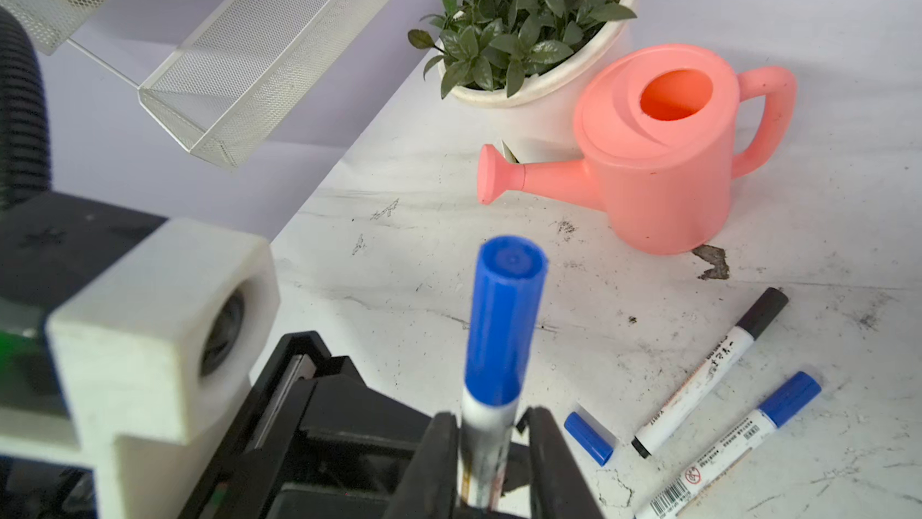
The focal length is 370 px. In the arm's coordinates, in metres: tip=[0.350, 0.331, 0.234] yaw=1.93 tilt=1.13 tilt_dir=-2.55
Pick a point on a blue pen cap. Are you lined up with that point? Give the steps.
Blue pen cap: pixel (597, 448)
Where the gripper would land if lowered straight down: (483, 428)
Error right in the image ≈ -0.012 m, ignoring height (the point only appears right of the landing spot because of the viewpoint)
Error up in the image ≈ 0.011 m, ignoring height (the point only appears below the landing spot because of the viewpoint)
Image right, in the arm's axes = (cos(yaw), sin(yaw)) = (cos(1.93), sin(1.93)) = (-0.352, 0.936)
Image up, in the arm's axes = (-sin(yaw), cos(yaw)) = (-0.936, -0.352)
Move = error right · image right + error up · image up = -0.012 · (-0.352, 0.936) + 0.011 · (-0.936, -0.352) = (-0.006, -0.015) m
New position = tip + move = (0.350, 0.331) + (-0.006, -0.015) = (0.344, 0.316) m
Distance to move = √((-0.006)² + (-0.015)²) = 0.016 m
Lined up (within 0.02 m)? 0.016 < 0.02, so yes
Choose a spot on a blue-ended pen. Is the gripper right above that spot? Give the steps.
Blue-ended pen: pixel (488, 402)
Where the gripper would land if lowered straight down: (483, 428)
Error right in the image ≈ 0.009 m
Error up in the image ≈ 0.002 m
Image right, in the arm's axes = (cos(yaw), sin(yaw)) = (cos(1.93), sin(1.93)) = (-0.352, 0.936)
Image up, in the arm's axes = (-sin(yaw), cos(yaw)) = (-0.936, -0.352)
Move = error right · image right + error up · image up = 0.009 · (-0.352, 0.936) + 0.002 · (-0.936, -0.352) = (-0.005, 0.008) m
New position = tip + move = (0.350, 0.331) + (-0.005, 0.008) = (0.345, 0.339) m
Distance to move = √((-0.005)² + 0.008²) = 0.009 m
Lined up (within 0.02 m)? 0.009 < 0.02, so yes
